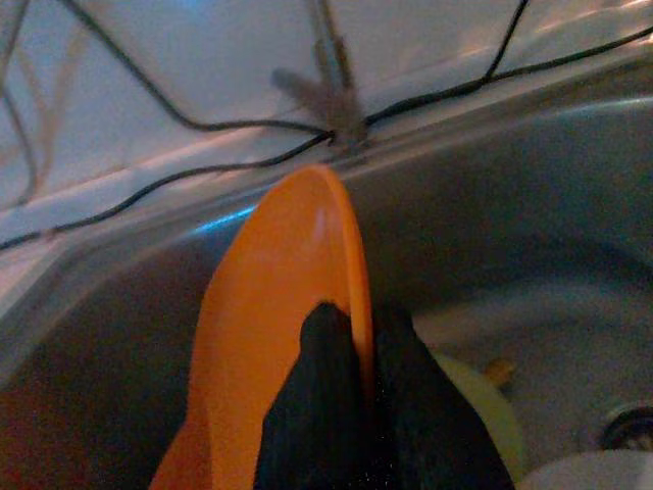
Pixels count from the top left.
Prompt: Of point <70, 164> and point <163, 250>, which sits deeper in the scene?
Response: point <70, 164>

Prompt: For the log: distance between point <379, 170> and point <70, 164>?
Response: roughly 278 millimetres

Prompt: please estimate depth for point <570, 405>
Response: roughly 327 millimetres

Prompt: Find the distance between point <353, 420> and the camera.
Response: roughly 63 millimetres

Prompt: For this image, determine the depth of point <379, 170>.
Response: roughly 315 millimetres

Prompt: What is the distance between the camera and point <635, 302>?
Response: roughly 339 millimetres

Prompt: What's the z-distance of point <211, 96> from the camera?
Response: roughly 362 millimetres

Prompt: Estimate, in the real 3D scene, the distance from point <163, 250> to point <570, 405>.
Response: roughly 344 millimetres

